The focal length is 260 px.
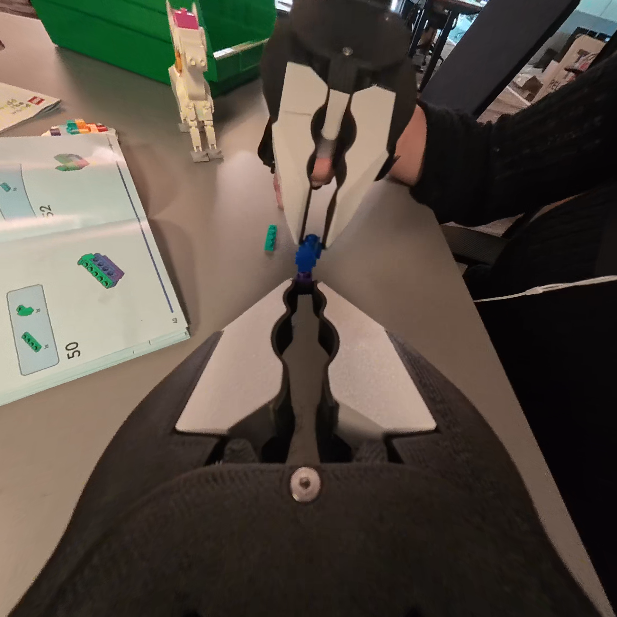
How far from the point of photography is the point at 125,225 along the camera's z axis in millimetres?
200

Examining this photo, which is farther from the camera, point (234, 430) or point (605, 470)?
point (605, 470)

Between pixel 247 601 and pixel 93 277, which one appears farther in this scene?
pixel 93 277

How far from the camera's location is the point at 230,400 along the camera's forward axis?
7.1 centimetres

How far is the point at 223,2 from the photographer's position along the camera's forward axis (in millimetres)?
434

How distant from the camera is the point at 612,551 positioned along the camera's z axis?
15.2cm

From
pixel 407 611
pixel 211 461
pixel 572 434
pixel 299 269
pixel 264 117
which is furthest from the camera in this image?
pixel 264 117

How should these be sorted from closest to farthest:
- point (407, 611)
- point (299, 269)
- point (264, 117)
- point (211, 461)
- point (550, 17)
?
point (407, 611)
point (211, 461)
point (299, 269)
point (264, 117)
point (550, 17)

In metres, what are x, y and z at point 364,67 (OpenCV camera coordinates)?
(0.033, -0.140, 0.150)

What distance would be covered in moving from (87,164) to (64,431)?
0.685 feet

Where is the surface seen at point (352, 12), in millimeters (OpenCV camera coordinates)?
(26, -176, 154)

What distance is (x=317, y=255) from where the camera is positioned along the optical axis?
137mm

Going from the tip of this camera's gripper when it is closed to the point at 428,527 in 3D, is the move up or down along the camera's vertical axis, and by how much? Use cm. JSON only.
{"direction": "down", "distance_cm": 5.3}

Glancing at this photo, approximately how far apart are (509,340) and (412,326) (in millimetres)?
93

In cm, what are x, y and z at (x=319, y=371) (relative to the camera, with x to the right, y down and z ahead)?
(0.7, 4.2, 17.5)

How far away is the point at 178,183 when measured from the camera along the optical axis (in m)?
0.261

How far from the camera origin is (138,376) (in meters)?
0.154

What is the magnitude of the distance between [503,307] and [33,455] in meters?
0.342

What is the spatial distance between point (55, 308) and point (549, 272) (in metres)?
0.354

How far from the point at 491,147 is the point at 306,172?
26.5 cm

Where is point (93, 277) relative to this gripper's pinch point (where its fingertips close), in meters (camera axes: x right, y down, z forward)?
(-0.143, -0.006, 0.020)

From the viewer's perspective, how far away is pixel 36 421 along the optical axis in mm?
134

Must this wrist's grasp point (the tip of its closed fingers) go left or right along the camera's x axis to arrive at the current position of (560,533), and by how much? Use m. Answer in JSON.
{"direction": "right", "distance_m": 0.140}

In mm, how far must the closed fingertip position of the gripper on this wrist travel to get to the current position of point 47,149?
261

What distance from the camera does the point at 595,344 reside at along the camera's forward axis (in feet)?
0.559

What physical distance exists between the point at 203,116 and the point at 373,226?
8.35 inches

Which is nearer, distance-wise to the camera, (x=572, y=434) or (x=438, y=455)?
(x=438, y=455)
